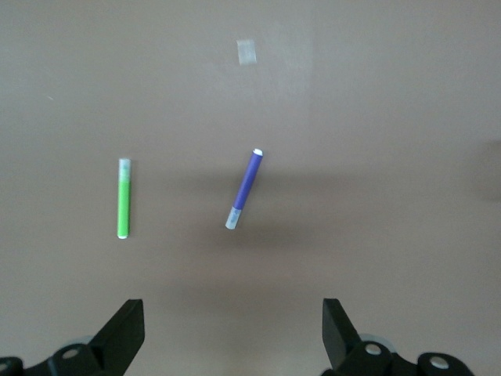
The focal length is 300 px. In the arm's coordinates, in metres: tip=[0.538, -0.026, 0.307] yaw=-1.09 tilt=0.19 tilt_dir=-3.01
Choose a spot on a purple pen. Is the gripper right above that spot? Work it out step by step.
Purple pen: pixel (254, 160)
Where the gripper would land: (259, 177)
Error right in the picture ≈ -0.007 m
Error up in the picture ≈ 0.026 m
Picture right, in the arm's axes = (cos(yaw), sin(yaw)) = (cos(-1.09), sin(-1.09)) = (0.462, -0.887)
Picture up, in the arm's axes = (-sin(yaw), cos(yaw)) = (0.887, 0.462)
Move = error right × picture right + error up × picture up = -0.007 × (0.462, -0.887) + 0.026 × (0.887, 0.462) = (0.020, 0.018) m
New position = tip + move = (0.538, -0.026) + (0.020, 0.018) = (0.558, -0.008) m
Length of the move = √(0.020² + 0.018²) = 0.027 m
Lined up (within 0.02 m)? 0.027 ≥ 0.02, so no
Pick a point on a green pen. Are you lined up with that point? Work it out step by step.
Green pen: pixel (124, 164)
Where the gripper would land: (259, 177)
Error right in the picture ≈ -0.210 m
Error up in the picture ≈ 0.024 m
Picture right, in the arm's axes = (cos(yaw), sin(yaw)) = (cos(-1.09), sin(-1.09)) = (0.462, -0.887)
Picture up, in the arm's axes = (-sin(yaw), cos(yaw)) = (0.887, 0.462)
Move = error right × picture right + error up × picture up = -0.210 × (0.462, -0.887) + 0.024 × (0.887, 0.462) = (-0.076, 0.197) m
New position = tip + move = (0.538, -0.026) + (-0.076, 0.197) = (0.462, 0.171) m
Length of the move = √((-0.076)² + 0.197²) = 0.211 m
Lined up (within 0.02 m)? 0.211 ≥ 0.02, so no
